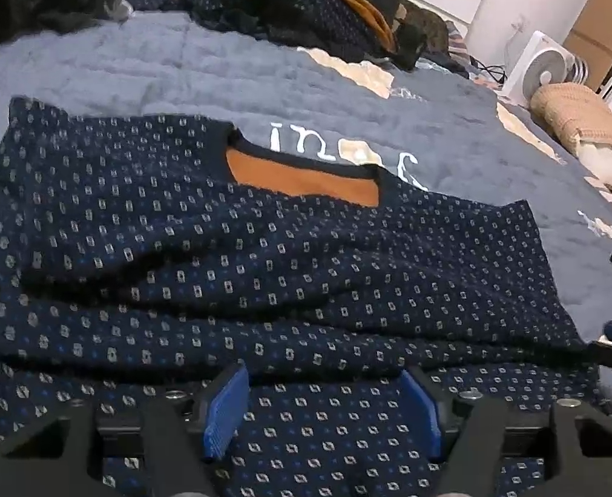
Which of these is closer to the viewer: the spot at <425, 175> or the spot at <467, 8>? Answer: The spot at <425, 175>
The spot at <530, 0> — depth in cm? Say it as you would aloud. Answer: One hundred sixty-seven centimetres
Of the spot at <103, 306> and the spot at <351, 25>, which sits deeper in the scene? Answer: The spot at <351, 25>
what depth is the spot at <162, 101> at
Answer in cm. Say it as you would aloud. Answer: Forty-one centimetres
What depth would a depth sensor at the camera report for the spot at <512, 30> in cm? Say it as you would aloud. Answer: One hundred seventy-seven centimetres
